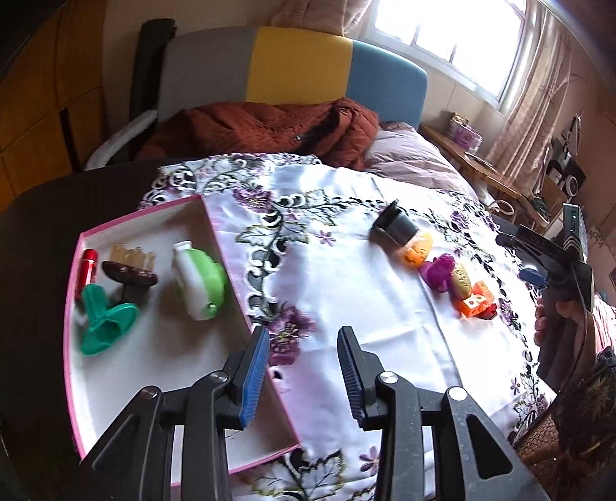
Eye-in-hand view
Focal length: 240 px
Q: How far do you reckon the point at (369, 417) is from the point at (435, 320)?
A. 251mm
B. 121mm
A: A
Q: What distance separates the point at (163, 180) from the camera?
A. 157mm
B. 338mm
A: B
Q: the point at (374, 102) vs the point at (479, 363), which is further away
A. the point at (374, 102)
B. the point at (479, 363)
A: A
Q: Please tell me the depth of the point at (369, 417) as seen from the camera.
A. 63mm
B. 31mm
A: A
